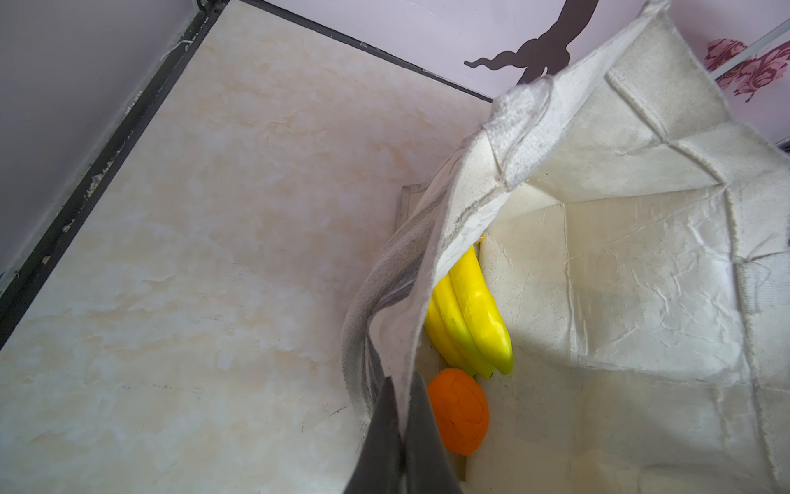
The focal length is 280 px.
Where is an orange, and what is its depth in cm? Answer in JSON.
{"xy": [459, 404], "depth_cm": 27.5}
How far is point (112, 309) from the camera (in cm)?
26.5
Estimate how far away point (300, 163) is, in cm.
38.1
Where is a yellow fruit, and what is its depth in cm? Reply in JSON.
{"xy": [478, 306], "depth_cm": 28.2}
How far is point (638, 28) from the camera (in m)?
0.121
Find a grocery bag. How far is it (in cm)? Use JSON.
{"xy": [623, 194], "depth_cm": 25.7}
